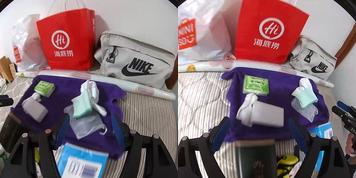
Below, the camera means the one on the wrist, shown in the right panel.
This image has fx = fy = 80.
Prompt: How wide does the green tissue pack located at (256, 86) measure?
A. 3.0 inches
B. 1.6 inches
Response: A

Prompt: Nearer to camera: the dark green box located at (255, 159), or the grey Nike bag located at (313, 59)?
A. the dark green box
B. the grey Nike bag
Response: A

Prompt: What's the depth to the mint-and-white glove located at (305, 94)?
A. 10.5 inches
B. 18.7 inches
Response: A

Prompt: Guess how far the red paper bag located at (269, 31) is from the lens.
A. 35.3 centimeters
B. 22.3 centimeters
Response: B

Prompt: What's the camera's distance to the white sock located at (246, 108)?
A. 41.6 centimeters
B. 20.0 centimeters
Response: B

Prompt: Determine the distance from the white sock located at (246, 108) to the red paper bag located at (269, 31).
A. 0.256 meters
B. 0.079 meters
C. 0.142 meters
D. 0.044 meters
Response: A

